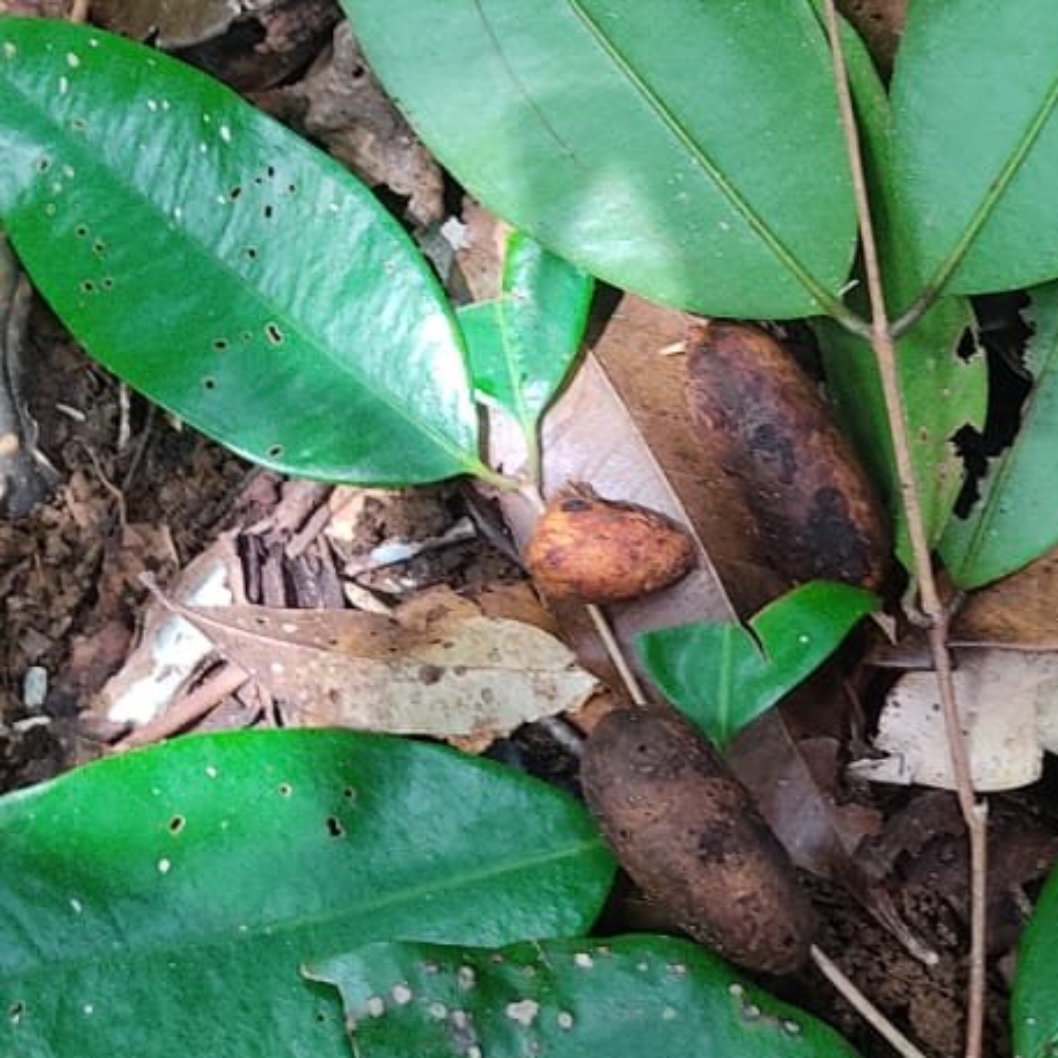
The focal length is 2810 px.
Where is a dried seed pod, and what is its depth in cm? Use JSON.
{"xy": [788, 457], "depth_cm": 39.4}
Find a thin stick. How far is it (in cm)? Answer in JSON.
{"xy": [982, 992], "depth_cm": 39.2}
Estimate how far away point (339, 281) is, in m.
0.406
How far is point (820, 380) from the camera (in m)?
0.411
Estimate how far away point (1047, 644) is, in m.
0.403
